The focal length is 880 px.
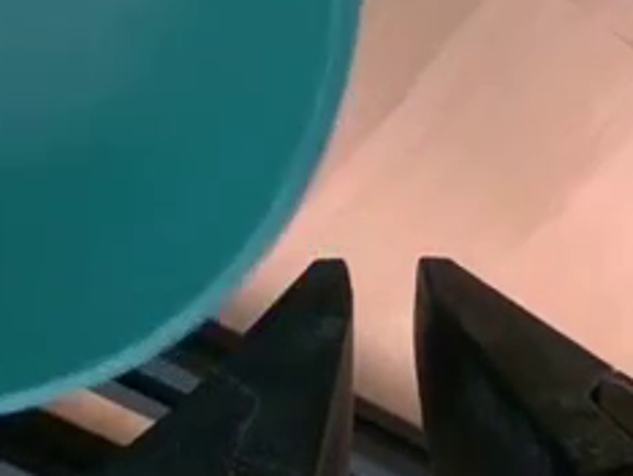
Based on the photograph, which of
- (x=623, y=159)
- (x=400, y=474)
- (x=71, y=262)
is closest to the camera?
(x=71, y=262)

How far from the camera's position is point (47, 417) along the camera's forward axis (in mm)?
234

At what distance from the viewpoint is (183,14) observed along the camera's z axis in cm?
14.8

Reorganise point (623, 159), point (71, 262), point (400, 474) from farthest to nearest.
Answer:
point (400, 474) > point (623, 159) > point (71, 262)

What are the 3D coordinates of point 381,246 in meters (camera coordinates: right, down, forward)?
(0.015, 0.002, 0.202)

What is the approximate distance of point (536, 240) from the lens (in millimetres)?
201

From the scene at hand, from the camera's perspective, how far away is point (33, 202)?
6.19 inches

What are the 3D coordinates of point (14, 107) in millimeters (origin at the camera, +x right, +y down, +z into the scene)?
(-57, -25, 165)

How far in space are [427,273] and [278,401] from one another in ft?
0.12

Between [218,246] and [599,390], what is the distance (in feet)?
0.22

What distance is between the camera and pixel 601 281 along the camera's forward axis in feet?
0.68

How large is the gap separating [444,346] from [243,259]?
0.112ft

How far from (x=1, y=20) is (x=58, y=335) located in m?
0.07

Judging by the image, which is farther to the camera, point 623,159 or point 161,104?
point 623,159

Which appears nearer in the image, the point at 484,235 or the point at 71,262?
the point at 71,262

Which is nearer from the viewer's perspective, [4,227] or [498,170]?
[4,227]

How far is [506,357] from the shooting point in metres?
0.08

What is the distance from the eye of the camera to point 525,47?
0.566 ft

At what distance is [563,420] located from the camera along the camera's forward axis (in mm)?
67

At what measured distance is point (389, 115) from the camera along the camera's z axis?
0.597ft

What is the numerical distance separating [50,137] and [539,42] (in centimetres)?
9.6

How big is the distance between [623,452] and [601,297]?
0.510 ft

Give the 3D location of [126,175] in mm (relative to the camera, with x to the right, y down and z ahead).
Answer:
(-32, -11, 150)
